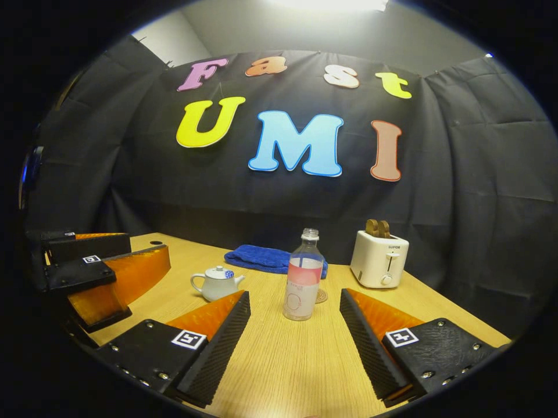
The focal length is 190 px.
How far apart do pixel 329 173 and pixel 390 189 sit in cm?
26.6

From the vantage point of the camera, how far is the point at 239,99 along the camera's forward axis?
715 millimetres

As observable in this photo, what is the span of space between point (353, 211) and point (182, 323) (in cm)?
67.7

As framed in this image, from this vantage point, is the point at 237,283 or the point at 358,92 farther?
the point at 358,92

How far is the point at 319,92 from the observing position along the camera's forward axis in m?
0.694

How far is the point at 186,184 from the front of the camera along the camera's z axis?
0.729 meters

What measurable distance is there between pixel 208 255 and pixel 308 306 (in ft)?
1.497

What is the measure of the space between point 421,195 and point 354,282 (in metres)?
0.523

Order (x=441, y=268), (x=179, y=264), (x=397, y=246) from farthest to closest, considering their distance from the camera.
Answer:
(x=441, y=268), (x=179, y=264), (x=397, y=246)

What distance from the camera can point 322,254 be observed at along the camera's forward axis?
67.0 centimetres

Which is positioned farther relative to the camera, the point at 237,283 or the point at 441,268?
the point at 441,268

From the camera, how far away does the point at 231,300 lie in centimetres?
12.0

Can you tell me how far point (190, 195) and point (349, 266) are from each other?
724mm

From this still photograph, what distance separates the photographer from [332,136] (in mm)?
670

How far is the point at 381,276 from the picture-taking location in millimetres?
400

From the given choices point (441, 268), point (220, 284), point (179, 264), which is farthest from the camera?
point (441, 268)

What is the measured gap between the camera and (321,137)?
0.675 m

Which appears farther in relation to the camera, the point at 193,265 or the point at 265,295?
the point at 193,265

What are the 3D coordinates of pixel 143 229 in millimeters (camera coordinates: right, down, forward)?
(-685, 109, 737)

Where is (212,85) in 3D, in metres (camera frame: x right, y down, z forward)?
(-0.384, -0.770, 0.742)

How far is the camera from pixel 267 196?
688 millimetres

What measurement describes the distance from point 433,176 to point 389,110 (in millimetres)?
423

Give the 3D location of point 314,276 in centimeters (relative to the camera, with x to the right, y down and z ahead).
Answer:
(5.5, 12.1, 26.7)
